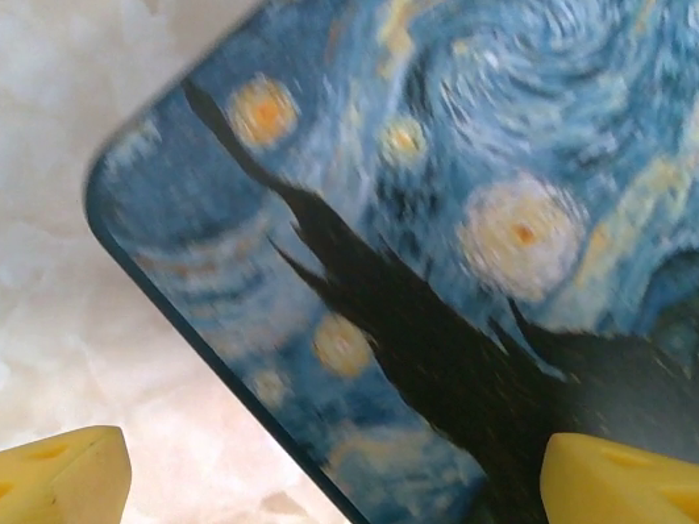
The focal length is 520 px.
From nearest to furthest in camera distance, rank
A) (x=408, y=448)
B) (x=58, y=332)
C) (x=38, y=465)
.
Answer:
(x=38, y=465) < (x=408, y=448) < (x=58, y=332)

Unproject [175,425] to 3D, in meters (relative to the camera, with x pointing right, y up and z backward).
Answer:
(-0.059, -0.055, -0.171)

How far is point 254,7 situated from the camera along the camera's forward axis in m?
0.177

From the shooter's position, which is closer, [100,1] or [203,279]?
[203,279]

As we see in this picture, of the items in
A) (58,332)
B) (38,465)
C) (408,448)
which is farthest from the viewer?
(58,332)

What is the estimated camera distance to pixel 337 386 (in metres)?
0.098

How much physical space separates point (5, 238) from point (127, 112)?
60 millimetres

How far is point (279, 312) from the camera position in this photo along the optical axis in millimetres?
100

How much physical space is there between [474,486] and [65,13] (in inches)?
7.61

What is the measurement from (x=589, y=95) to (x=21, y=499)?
0.117 meters

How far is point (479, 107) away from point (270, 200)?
46 mm

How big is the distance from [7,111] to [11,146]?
0.012 metres

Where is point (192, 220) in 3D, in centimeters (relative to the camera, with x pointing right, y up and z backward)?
(-3.0, 0.8, -10.0)

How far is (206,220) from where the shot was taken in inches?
3.93

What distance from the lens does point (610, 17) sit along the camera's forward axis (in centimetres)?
10.5

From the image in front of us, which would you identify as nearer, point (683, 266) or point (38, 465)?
point (38, 465)

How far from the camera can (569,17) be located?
105 millimetres

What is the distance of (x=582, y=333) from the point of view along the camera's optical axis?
0.101 m

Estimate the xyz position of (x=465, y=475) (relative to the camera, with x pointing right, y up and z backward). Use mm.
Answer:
(22, -40, -97)

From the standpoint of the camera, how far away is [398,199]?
0.102 metres

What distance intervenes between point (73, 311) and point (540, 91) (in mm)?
157

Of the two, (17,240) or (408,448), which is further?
(17,240)

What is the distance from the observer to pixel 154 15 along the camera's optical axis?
176 millimetres
